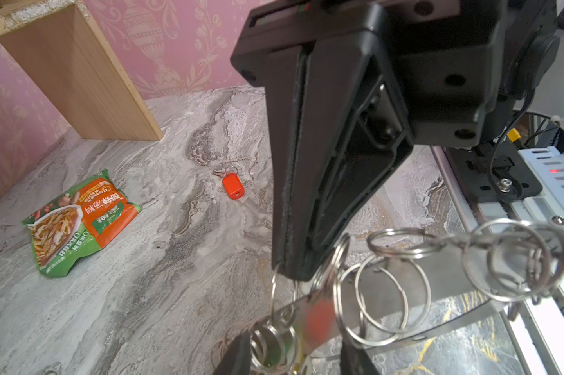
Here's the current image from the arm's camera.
- Please say distance from gripper finger tip until the orange tag at pixel column 231, row 183. (in m)
- 0.293m.
- How far to the side of the end effector does the soup packet lie in m?
- Left 0.278m.
- how far forward must the claw go to be level with the soup packet
(in m)
- 0.247m.
